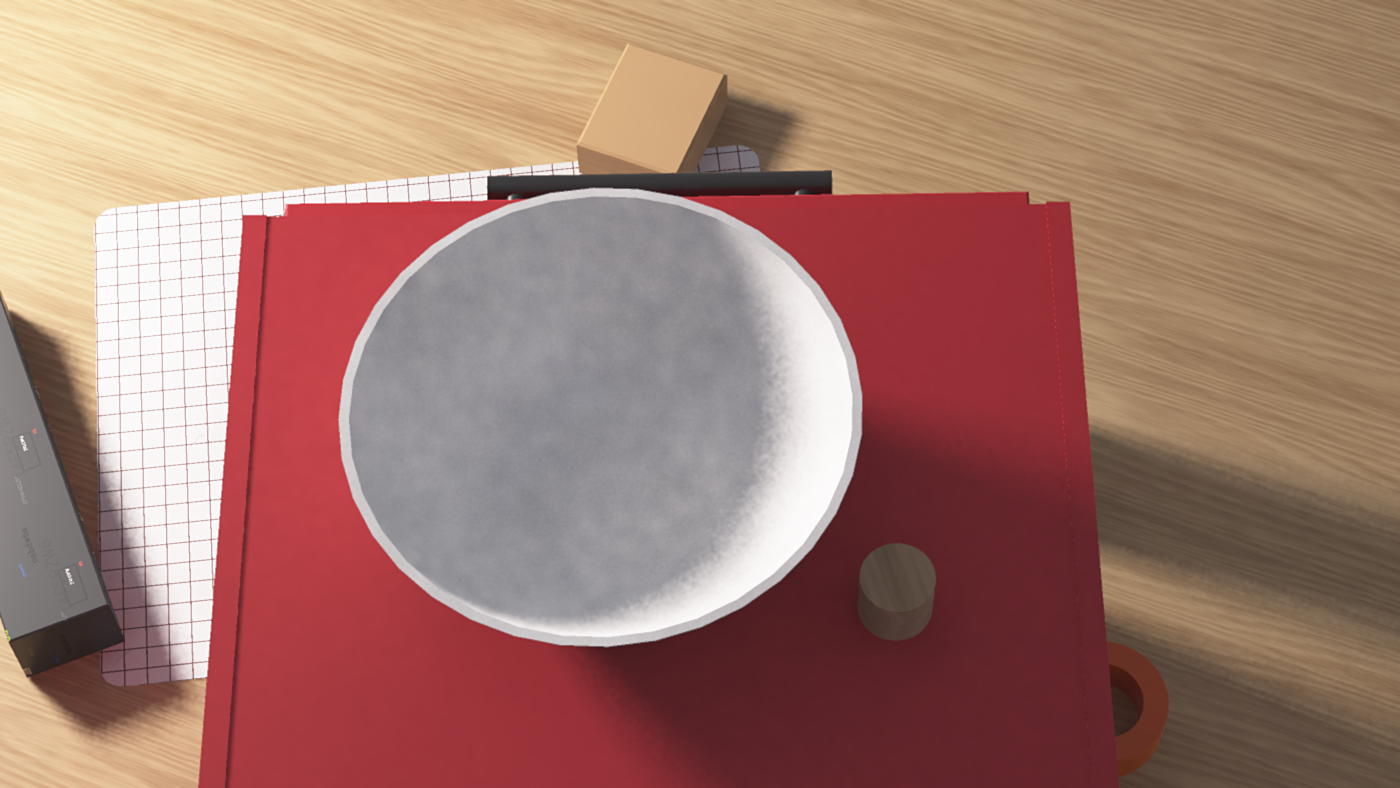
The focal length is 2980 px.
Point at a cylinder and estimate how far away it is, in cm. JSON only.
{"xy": [896, 591], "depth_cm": 87.9}
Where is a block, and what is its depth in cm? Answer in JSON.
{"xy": [652, 116], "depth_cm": 131.2}
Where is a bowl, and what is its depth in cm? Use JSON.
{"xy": [600, 417], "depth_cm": 92.8}
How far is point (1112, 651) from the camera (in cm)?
119.0
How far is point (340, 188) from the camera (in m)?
1.326
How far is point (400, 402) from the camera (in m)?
0.909
